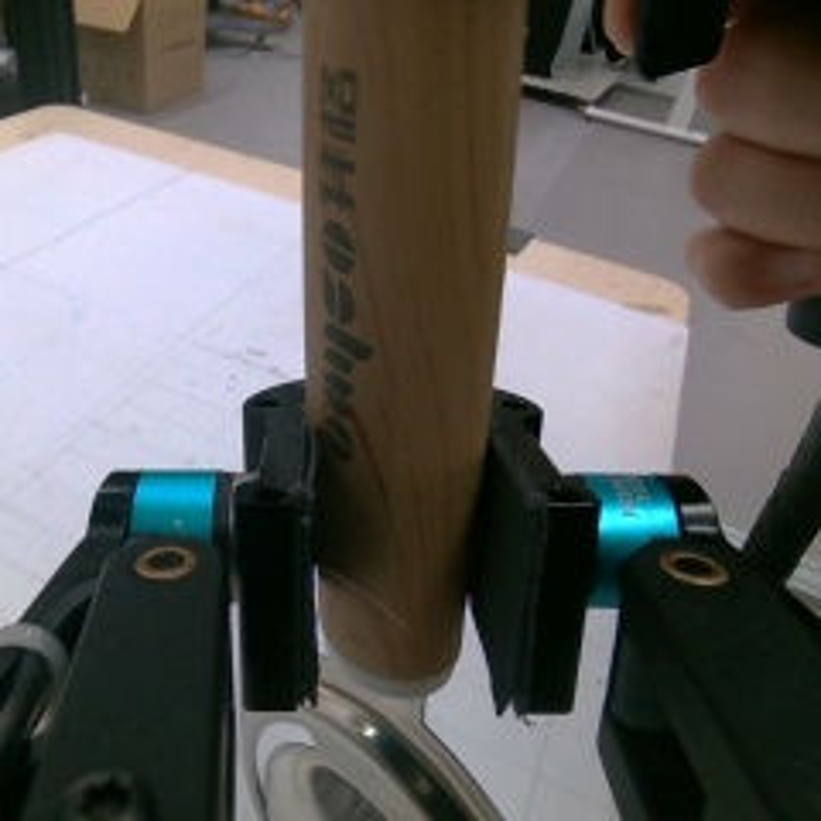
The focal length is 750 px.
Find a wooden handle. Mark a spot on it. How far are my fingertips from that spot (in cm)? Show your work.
Where the fingertips would meet: at (378, 459), depth ≈ 11.4 cm
Wooden handle: at (412, 59), depth ≈ 6.9 cm
Forward = object depth - fingertip depth = 6.9 - 11.4 = -4.5 cm
Right of the fingertips ≈ -0.1 cm
Down from the fingertips ≈ -4.0 cm
Total distance = sqrt(forward^2 + right^2 + down^2) = sqrt((-4.5)^2 + (-0.1)^2 + (-4.0)^2) = 6.0 cm
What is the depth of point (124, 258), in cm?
45.5
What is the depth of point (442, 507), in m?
0.088
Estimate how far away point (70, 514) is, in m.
0.291
